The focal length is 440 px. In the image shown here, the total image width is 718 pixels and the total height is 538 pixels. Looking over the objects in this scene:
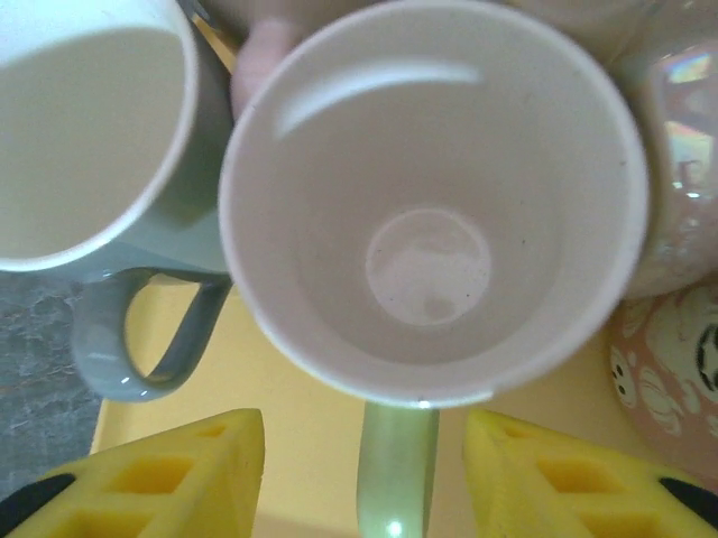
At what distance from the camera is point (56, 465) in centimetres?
19.9

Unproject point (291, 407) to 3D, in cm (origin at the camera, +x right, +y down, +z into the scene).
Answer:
(-3.0, 5.9, 18.3)

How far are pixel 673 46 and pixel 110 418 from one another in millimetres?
224

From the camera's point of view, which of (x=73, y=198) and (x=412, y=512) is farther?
(x=73, y=198)

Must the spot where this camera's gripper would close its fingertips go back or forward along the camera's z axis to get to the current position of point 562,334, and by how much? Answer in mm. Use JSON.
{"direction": "back", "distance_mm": 17}

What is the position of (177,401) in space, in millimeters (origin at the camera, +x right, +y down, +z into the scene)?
(-81, 60, 191)

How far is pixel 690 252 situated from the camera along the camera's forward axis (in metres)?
0.09

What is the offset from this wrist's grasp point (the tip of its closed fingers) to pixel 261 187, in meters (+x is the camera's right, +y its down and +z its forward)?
(-0.023, -0.053, 0.006)

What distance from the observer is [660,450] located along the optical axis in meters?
0.15

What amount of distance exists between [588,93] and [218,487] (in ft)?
0.32

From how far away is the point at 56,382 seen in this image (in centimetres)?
20.6

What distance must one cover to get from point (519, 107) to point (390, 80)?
3.1cm

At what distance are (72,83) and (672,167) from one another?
0.16m

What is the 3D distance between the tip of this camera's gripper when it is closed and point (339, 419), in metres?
0.09

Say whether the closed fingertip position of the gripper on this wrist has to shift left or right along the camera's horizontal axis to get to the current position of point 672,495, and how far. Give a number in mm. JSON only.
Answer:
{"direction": "right", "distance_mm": 42}

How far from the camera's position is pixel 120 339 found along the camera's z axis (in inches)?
4.22

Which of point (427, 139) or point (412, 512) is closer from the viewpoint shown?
point (412, 512)

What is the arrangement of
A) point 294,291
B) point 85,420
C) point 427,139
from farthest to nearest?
1. point 85,420
2. point 427,139
3. point 294,291

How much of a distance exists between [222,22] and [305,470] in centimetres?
16.2

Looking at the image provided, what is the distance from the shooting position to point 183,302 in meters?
0.20

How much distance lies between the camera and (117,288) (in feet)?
0.36

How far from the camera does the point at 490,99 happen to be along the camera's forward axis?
4.13 inches

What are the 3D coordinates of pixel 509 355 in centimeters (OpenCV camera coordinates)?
(2.7, 1.7, 8.1)

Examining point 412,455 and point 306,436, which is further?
point 306,436

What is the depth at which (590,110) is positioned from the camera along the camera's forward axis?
0.09 meters

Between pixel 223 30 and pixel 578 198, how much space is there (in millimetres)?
105

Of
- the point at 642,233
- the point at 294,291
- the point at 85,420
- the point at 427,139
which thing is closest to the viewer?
the point at 642,233
